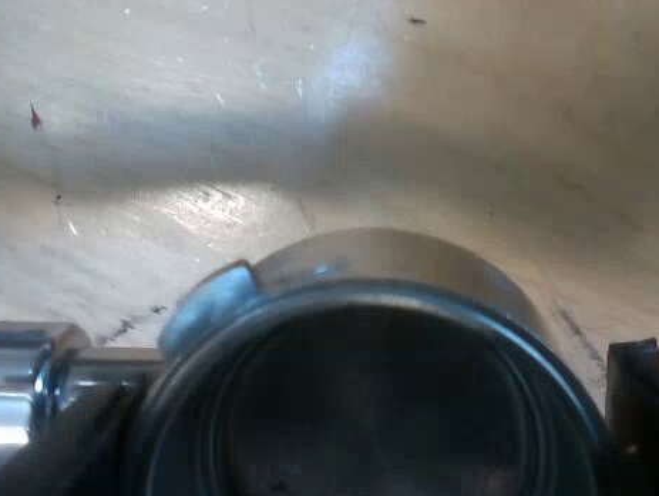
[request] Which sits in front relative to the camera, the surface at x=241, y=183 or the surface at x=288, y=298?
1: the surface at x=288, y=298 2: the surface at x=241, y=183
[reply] 1
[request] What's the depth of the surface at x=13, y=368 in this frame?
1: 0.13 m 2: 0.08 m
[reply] 1
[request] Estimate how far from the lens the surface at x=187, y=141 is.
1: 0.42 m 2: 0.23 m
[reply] 2
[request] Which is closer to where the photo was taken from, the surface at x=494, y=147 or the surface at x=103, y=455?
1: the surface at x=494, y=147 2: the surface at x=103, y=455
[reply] 2
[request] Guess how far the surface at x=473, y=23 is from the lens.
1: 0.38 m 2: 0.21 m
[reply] 2
